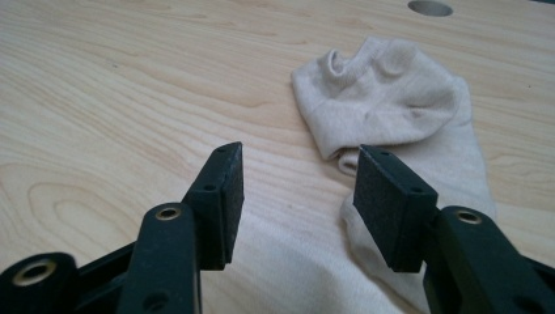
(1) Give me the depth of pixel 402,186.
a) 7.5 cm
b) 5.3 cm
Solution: a
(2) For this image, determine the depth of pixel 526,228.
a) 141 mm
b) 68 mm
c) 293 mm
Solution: a
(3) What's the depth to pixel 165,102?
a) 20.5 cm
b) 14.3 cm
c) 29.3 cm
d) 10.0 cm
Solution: a
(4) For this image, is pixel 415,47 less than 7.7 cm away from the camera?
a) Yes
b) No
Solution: b
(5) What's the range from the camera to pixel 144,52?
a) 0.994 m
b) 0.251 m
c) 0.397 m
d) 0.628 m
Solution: b
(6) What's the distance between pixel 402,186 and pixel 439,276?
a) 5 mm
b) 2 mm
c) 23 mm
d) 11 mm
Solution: c
